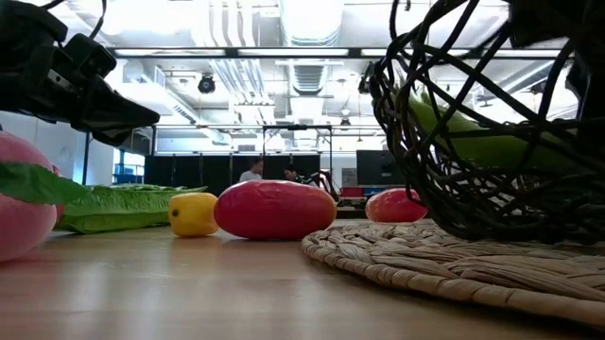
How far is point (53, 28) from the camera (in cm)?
39.7
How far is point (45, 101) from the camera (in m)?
0.311
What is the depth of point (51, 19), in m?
0.393
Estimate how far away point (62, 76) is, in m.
0.366
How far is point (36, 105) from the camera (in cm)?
31.7
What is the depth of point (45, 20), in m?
0.388
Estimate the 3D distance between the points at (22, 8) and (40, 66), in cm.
14.6
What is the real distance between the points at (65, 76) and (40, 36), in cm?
7.4
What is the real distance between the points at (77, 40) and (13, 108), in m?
0.111
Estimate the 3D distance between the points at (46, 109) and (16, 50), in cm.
11.9
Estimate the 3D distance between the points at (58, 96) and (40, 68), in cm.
4.6
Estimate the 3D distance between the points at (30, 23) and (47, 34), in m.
0.019
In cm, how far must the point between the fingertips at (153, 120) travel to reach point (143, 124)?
1.3
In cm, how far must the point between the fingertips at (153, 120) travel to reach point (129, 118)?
2.7
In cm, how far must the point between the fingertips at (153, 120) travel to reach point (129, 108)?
3.0
